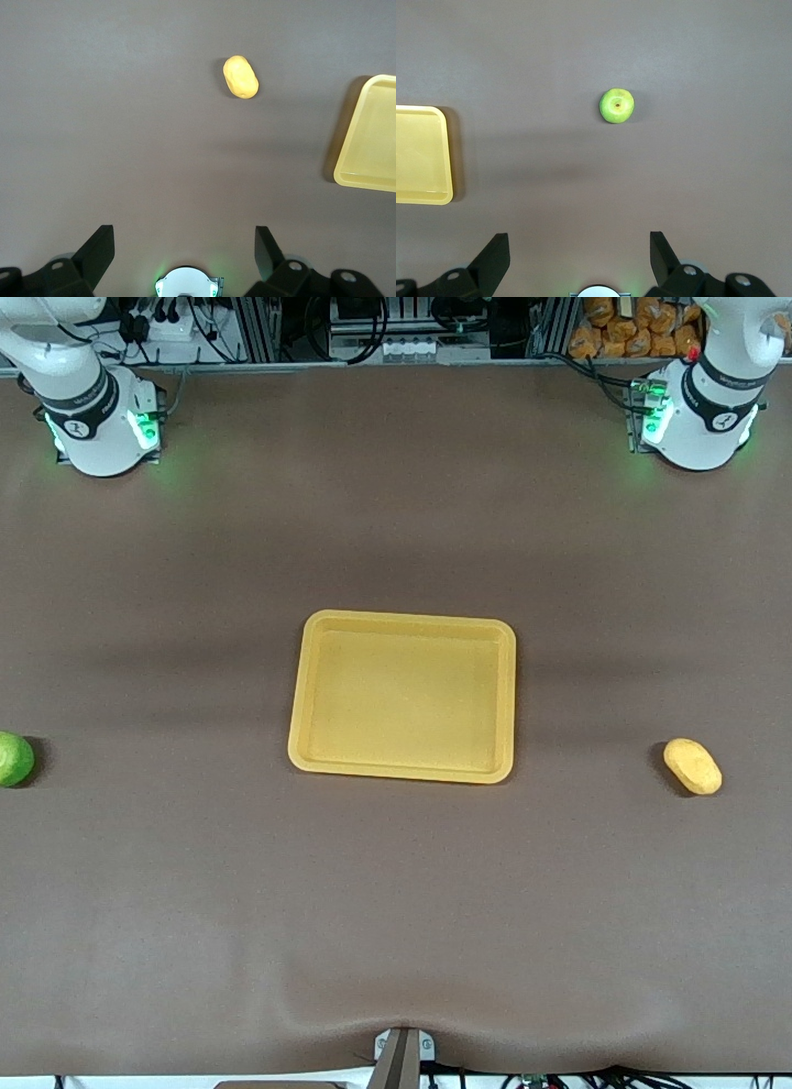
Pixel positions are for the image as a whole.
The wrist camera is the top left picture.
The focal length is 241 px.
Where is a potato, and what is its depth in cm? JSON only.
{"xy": [240, 76], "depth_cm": 46.8}
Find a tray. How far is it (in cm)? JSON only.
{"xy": [346, 168], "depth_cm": 57.9}
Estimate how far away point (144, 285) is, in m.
0.716
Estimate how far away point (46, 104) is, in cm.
56.0
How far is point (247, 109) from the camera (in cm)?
54.7
